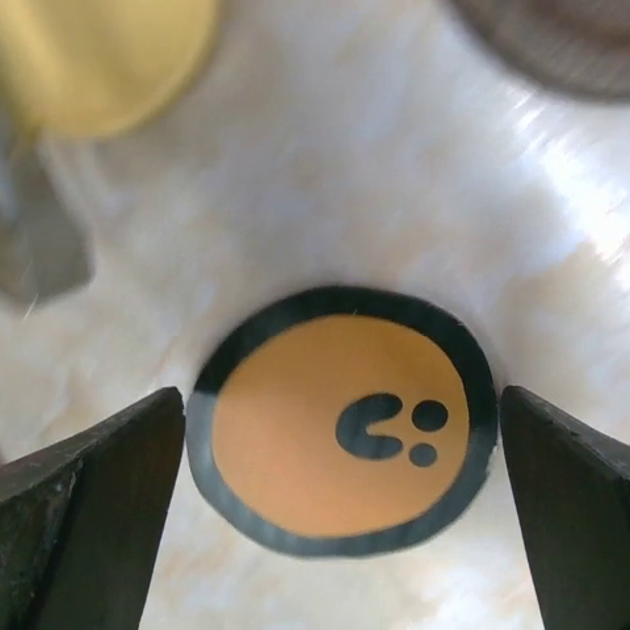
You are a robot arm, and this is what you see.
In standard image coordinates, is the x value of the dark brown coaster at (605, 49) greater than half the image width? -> Yes
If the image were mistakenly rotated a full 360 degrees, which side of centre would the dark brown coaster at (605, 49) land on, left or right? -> Right
